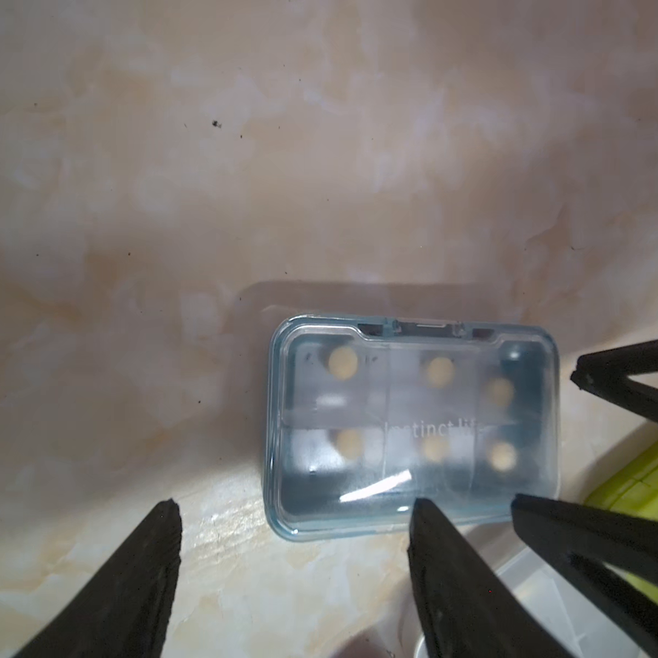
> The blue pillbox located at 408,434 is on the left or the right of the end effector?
I'd say right.
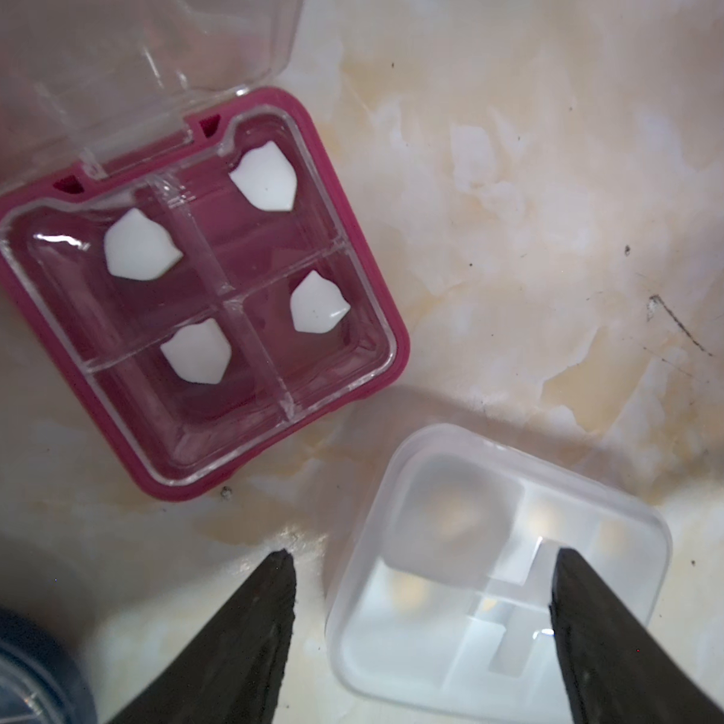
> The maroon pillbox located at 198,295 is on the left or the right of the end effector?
I'd say left.
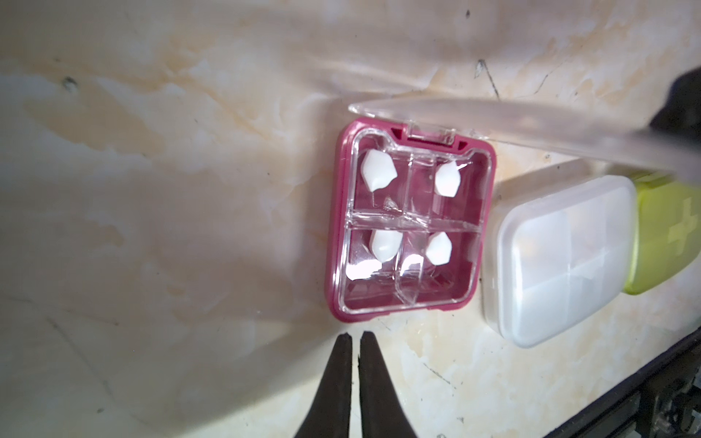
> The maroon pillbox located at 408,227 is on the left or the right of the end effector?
I'd say right.
